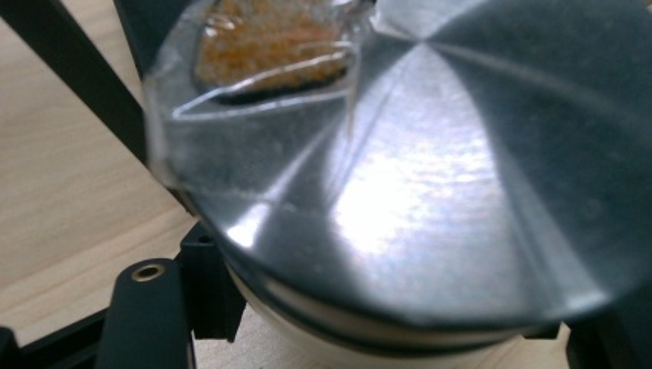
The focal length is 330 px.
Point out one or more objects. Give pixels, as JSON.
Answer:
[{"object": "shiny silver lid", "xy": [429, 177]}]

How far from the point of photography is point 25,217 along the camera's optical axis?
0.13 metres

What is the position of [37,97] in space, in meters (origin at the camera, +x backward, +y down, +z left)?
(-0.165, -0.044, 0.144)

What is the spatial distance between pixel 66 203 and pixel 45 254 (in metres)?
0.02

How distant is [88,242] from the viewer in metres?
0.12

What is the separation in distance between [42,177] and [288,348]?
126 millimetres

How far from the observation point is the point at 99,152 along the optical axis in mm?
145

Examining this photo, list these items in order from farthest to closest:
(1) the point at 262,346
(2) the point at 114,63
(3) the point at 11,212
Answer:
(2) the point at 114,63 > (3) the point at 11,212 > (1) the point at 262,346

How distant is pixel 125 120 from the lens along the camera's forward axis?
9.1 cm

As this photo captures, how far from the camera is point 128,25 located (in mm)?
223

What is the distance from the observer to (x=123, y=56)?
212 mm

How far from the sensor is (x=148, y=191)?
0.441ft

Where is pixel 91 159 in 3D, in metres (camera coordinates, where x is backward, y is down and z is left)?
(-0.144, -0.011, 0.102)

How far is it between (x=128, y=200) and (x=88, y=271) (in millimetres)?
29

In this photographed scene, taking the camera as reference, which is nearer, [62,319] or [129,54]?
[62,319]

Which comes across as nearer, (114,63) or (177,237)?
(177,237)

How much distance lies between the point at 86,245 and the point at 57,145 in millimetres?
57

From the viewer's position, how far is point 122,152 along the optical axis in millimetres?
145
